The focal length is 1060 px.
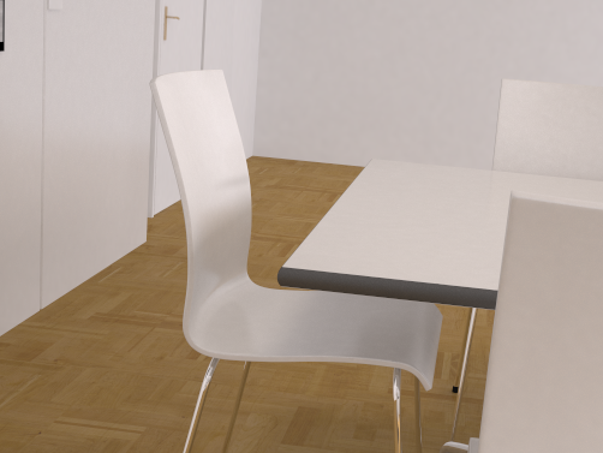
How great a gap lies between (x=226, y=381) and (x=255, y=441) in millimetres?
436

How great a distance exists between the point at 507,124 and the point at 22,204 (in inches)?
61.1

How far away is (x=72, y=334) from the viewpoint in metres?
3.44

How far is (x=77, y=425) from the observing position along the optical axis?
2720 mm

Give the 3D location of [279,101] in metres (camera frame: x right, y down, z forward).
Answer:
(-0.15, -0.88, 7.55)

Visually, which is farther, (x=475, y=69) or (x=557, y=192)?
(x=475, y=69)

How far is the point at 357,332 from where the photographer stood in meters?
2.03

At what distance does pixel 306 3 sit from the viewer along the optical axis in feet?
24.3

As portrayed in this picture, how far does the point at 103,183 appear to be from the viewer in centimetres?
417

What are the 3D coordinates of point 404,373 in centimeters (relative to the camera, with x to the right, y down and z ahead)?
(32, 45, 328)

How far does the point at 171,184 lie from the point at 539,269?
15.3 feet

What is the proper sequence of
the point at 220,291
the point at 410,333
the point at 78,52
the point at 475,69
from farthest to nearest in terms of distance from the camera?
the point at 475,69, the point at 78,52, the point at 220,291, the point at 410,333

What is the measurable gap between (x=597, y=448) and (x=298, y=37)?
6534 mm

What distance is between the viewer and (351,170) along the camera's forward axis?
7.34 m

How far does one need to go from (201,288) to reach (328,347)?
0.31 metres

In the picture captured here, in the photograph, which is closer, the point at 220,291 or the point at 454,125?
the point at 220,291

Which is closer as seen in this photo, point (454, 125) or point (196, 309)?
point (196, 309)

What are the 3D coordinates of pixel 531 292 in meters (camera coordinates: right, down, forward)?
(0.23, 0.07, 1.05)

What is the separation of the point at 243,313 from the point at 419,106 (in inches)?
212

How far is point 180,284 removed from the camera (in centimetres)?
412

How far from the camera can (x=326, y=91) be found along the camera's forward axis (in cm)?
748

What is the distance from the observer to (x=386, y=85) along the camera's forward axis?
740 cm

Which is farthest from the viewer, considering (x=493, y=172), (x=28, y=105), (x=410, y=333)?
(x=28, y=105)
